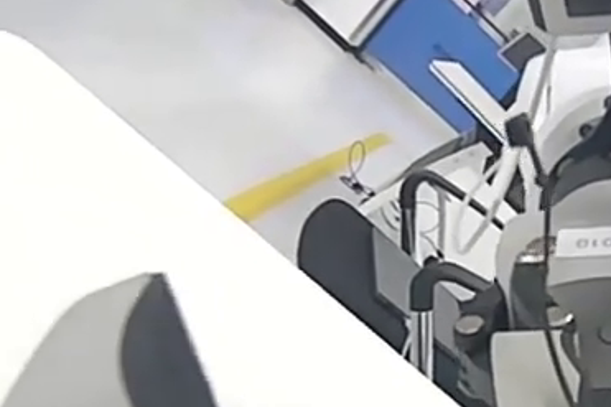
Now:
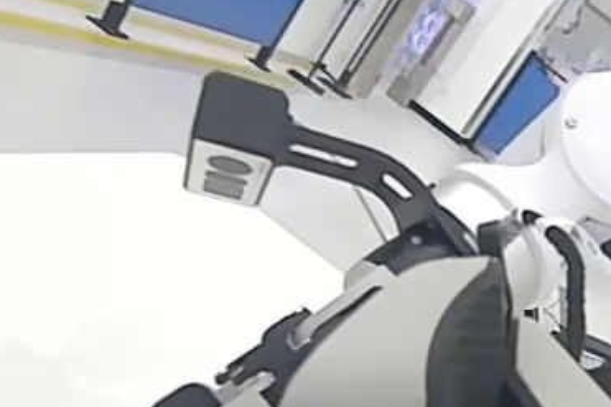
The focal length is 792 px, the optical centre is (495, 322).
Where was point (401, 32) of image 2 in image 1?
out of view
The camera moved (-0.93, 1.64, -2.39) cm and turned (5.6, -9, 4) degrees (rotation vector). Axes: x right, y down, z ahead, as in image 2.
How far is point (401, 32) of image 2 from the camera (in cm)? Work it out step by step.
Match in image 1: out of view, so can't triangulate
Depth by eye ≈ 463.6 cm
